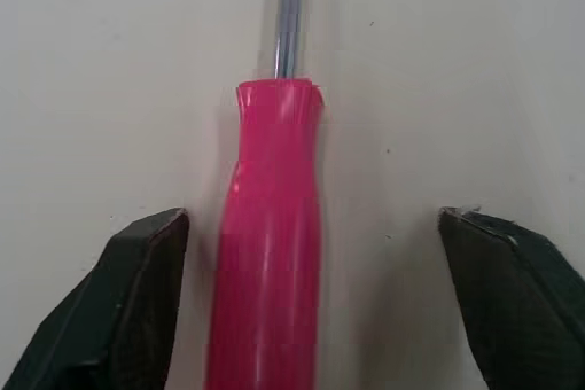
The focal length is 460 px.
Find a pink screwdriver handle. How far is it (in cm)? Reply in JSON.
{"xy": [258, 388], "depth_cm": 8.5}
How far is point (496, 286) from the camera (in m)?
0.078
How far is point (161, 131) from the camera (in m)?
0.109
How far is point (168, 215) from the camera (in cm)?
9.9
